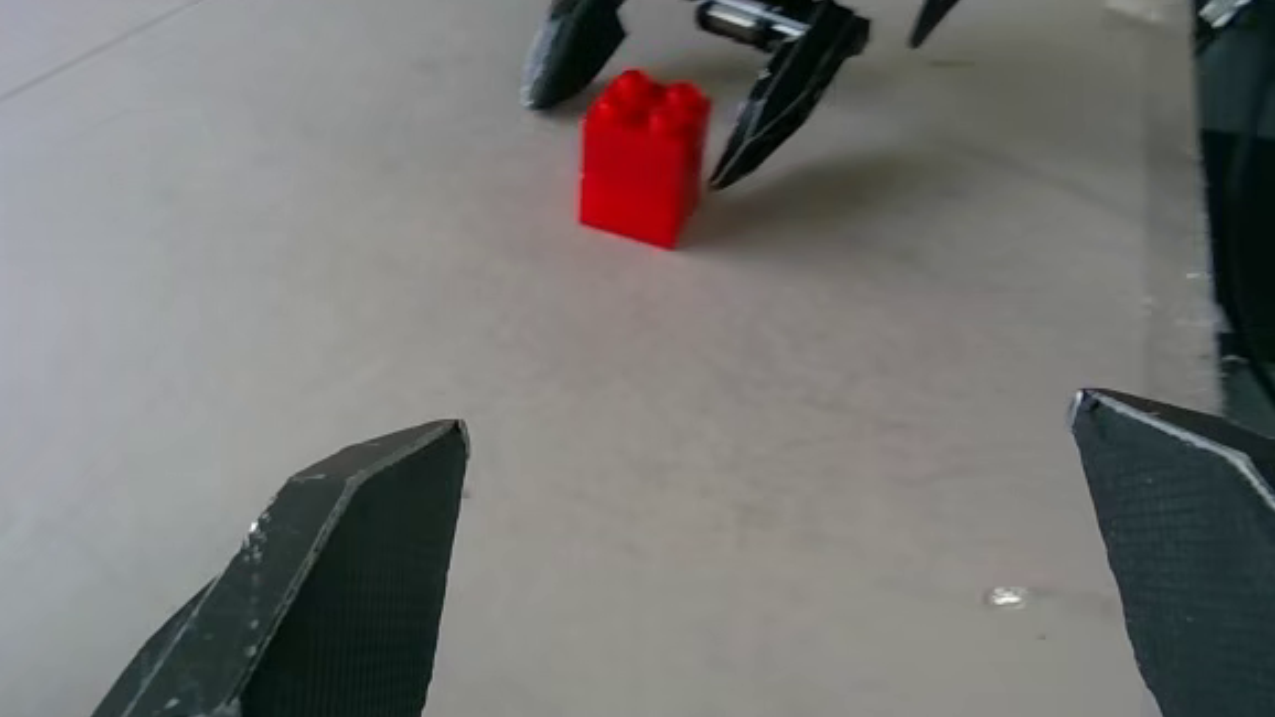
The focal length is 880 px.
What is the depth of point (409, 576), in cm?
8.3
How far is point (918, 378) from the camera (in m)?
0.242
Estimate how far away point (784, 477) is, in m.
0.212
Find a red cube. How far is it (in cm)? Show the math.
Position in the image: (645, 129)
Edges: (633, 237), (651, 79)
Apparent size = sqrt((651 - 633)^2 + (237 - 79)^2) = 159 px
Real size ≈ 4.7 cm
Distance from the camera = focal length * real size / apparent size = 880 * 4.7 / 159 = 26.0 cm
